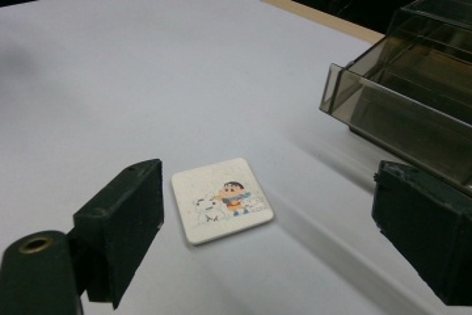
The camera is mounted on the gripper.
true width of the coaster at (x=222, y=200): 6 cm.
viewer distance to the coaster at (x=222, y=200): 20 cm.
